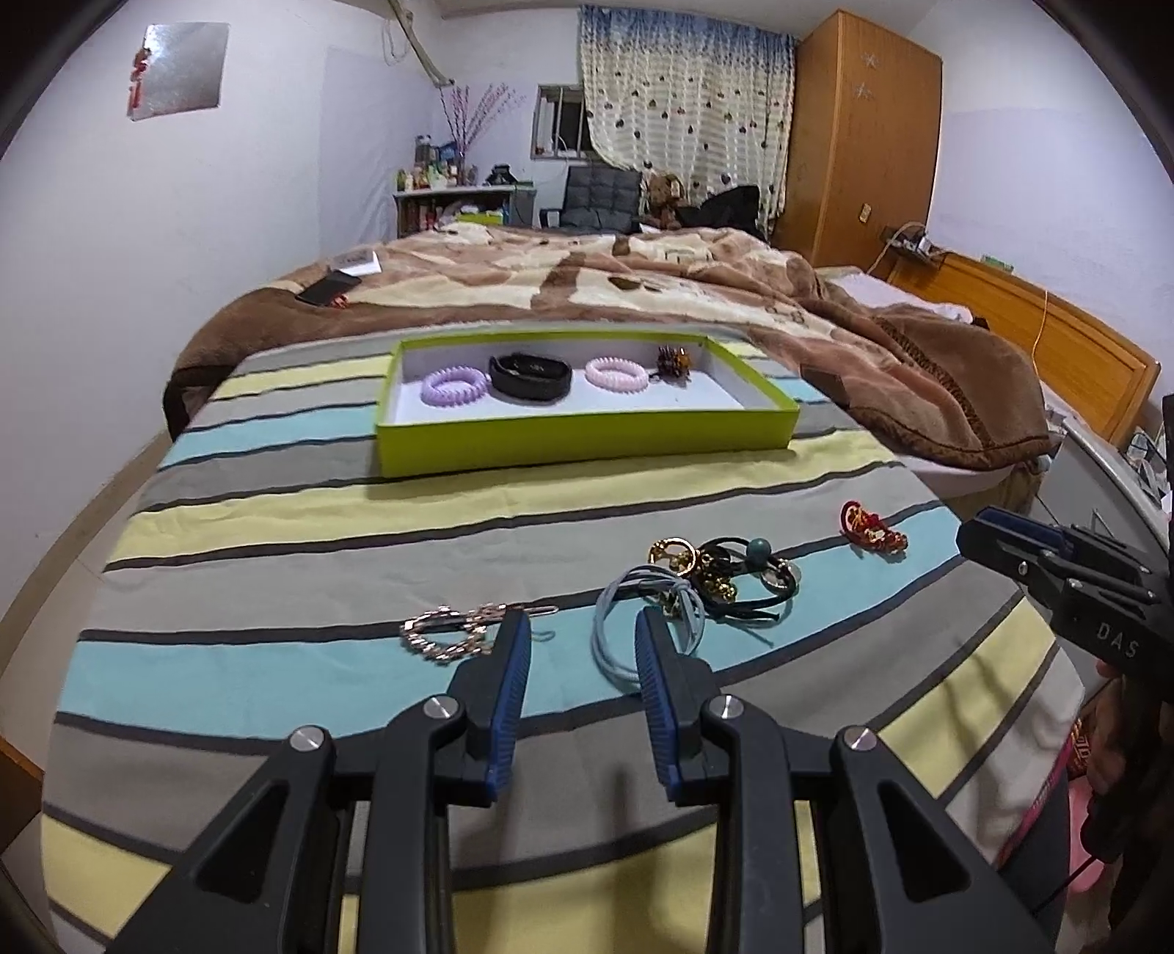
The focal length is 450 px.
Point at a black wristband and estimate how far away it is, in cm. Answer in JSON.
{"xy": [519, 379], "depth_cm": 31.2}
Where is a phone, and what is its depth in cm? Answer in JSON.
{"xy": [336, 282], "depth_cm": 76.2}
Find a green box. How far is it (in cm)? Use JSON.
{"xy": [719, 415], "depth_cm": 27.0}
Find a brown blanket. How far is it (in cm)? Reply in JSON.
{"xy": [943, 389], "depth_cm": 61.5}
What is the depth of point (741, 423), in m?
0.279
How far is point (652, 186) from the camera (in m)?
2.047
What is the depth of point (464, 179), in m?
2.173
